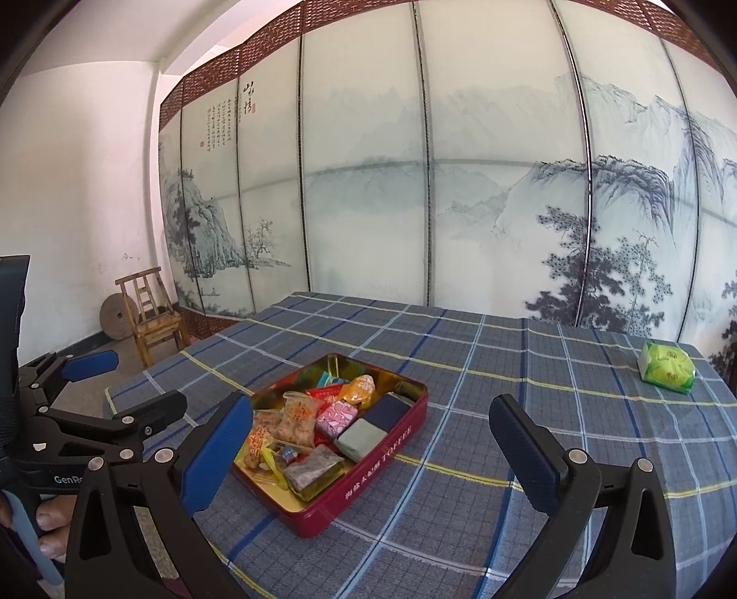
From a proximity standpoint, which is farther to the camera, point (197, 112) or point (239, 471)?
point (197, 112)

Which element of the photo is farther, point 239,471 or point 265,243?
point 265,243

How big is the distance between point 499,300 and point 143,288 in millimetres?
2252

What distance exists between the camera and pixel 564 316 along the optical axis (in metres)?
0.719

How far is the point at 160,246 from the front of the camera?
2354 millimetres

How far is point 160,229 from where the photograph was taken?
2.296 metres

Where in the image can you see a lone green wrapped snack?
[667, 367]

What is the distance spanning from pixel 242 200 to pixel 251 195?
0.279 feet

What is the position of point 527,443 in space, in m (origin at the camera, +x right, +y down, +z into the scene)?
(0.051, 0.042, 0.074)

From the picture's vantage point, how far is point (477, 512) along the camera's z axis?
0.714 ft

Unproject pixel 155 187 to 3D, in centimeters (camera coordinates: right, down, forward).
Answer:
(-224.2, -130.9, 212.0)

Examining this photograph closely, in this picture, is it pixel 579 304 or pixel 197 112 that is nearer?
pixel 579 304

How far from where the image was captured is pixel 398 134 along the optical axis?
0.778m

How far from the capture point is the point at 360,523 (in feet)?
0.724

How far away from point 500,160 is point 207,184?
57.92 inches

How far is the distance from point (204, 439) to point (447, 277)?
87.0cm

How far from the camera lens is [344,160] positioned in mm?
890

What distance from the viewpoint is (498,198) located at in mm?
714
